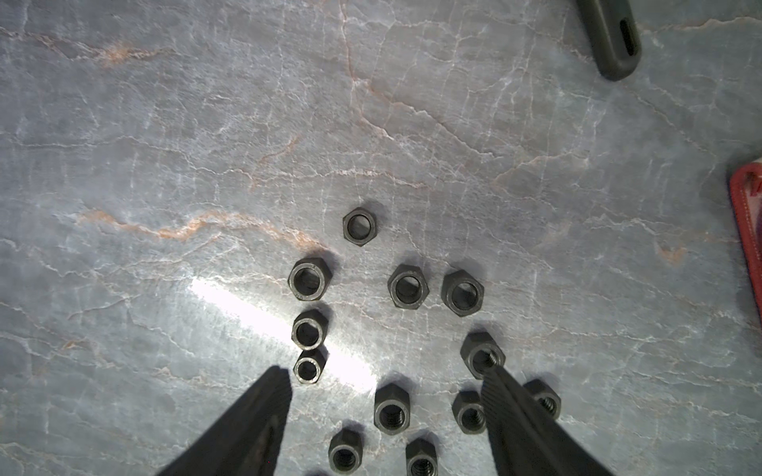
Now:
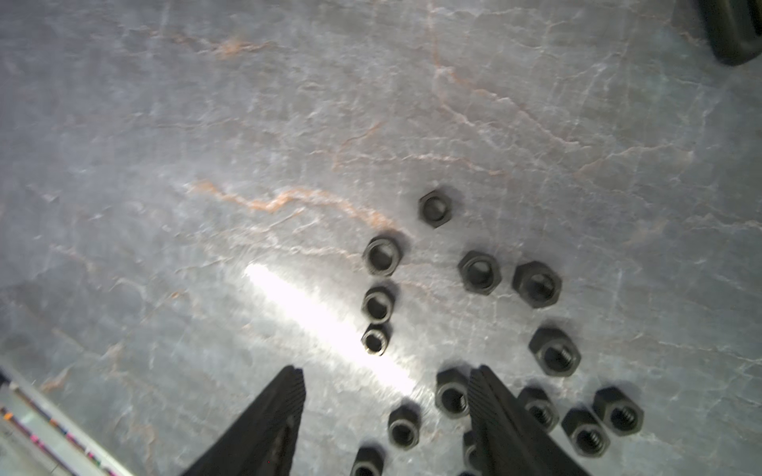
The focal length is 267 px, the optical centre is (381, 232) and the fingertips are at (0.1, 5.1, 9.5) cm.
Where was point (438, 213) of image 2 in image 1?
[365, 230]
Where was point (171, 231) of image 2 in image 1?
[58, 271]
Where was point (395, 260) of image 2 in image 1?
[322, 282]
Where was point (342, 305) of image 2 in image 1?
[271, 335]
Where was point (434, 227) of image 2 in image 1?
[362, 245]
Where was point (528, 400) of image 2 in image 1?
[462, 404]
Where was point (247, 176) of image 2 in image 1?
[150, 201]
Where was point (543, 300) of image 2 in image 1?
[467, 308]
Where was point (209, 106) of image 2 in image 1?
[95, 122]
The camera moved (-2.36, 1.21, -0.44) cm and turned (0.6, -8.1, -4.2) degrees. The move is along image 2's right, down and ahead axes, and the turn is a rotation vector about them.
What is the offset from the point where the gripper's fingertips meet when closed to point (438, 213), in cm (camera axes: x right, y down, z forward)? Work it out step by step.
Same point in image 1: (365, 230)
Lens distortion: small
With the camera's turn undone = (365, 230) rotated by (-0.6, 8.1, 4.2) degrees = (403, 233)
Shift in x = 403 − 438 = -35 px
Pixels from centre = 403 − 381 = 22 px
Depth = (focal length × move right − pixels from centre × move ahead) / shift = (267 × (-2.36) − 22 × (-0.44)) / (-35) = (-630.12 − (-9.68)) / (-35) = -620.44 / (-35) = 17.7 cm
Right of the camera = (x − centre x) × depth / focal length = (438 − 381) × 17.7 / 267 = 3.8 cm
Down from the camera = (y − centre y) × depth / focal length = (213 − 232) × 17.7 / 267 = -1.3 cm
Offset = (right, down, depth) − fingertips = (3.8, -1.3, 17.7) − (0.1, 5.1, 9.5) = (3.7, -6.4, 8.2) cm
Would the fingertips close on that exact spot? no
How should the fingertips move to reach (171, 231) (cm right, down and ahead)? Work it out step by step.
Same point in image 1: (58, 271)
Lens distortion: small
With the camera's turn undone = (58, 271) rotated by (-0.6, 8.1, 4.2) degrees = (136, 249)
Shift in x = 136 − 171 = -35 px
Pixels from centre = 136 − 381 = -245 px
Depth = (focal length × move right − pixels from centre × move ahead) / shift = (267 × (-2.36) − (-245) × (-0.44)) / (-35) = (-630.12 − 107.8) / (-35) = -737.92 / (-35) = 21.1 cm
Right of the camera = (x − centre x) × depth / focal length = (171 − 381) × 21.1 / 267 = -16.6 cm
Down from the camera = (y − centre y) × depth / focal length = (231 − 232) × 21.1 / 267 = -0.1 cm
Offset = (right, down, depth) − fingertips = (-16.6, -0.1, 21.1) − (0.1, 5.1, 9.5) = (-16.7, -5.2, 11.6) cm
Would the fingertips close on that exact spot? no
